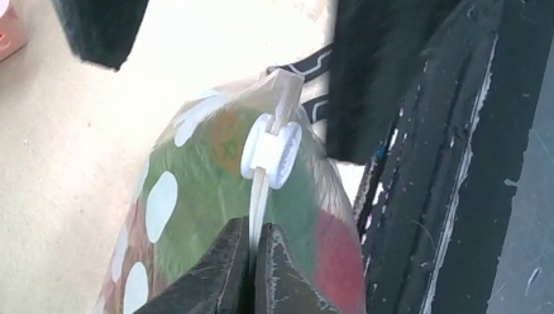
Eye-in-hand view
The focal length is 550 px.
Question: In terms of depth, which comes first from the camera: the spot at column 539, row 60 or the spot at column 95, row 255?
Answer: The spot at column 95, row 255.

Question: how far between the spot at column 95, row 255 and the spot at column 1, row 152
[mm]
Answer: 96 millimeters.

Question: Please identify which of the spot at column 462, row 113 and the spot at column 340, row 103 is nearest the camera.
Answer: The spot at column 340, row 103.

